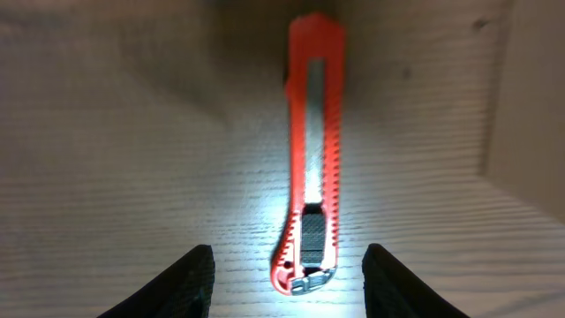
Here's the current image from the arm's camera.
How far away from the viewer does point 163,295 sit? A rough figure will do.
0.06 m or so.
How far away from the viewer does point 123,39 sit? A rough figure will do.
0.13 m or so.
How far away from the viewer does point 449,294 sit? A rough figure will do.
0.18 m or so.
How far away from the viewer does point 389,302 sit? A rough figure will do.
0.07 m or so.
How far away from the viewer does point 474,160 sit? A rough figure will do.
0.15 m or so.
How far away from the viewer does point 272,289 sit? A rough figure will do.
0.17 m or so.
